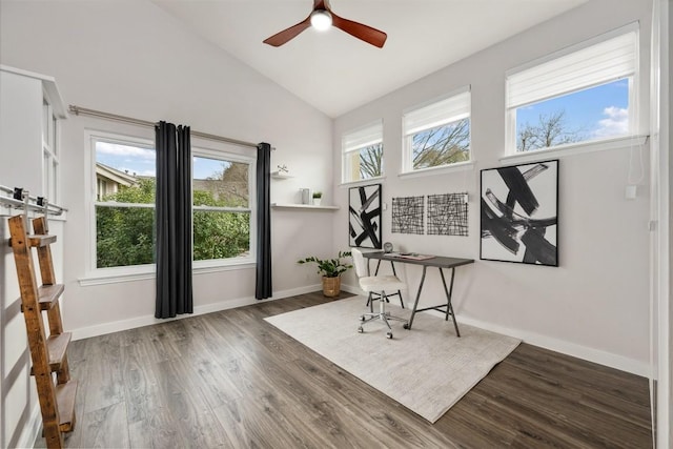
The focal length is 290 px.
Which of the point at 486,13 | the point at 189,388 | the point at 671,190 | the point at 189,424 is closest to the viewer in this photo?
the point at 671,190

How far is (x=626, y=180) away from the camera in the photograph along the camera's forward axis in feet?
7.67

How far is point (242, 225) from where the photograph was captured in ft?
14.1

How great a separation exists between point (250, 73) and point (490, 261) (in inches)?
162

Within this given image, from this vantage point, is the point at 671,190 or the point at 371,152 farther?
the point at 371,152

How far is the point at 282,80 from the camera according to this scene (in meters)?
4.43

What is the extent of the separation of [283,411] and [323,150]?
13.5 feet

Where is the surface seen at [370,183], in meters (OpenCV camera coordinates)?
(0.54, -0.64, 4.52)

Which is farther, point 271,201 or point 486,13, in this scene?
point 271,201

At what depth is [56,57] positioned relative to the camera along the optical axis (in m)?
2.91

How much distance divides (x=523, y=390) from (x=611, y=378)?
0.81 metres

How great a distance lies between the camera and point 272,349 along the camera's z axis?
2752mm

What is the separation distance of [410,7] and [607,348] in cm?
355

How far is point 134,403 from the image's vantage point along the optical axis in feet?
6.41

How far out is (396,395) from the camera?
2.01m

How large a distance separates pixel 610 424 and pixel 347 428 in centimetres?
158

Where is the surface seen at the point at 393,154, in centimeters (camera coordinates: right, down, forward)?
(83, -102, 416)

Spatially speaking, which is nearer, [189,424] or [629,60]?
[189,424]

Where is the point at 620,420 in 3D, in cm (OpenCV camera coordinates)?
(174, 120, 176)

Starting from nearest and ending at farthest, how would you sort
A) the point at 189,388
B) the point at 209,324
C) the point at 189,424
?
the point at 189,424 → the point at 189,388 → the point at 209,324

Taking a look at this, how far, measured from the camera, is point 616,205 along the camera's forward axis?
2.38m

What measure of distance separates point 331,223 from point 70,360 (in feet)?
12.2

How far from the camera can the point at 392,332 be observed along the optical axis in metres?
3.06
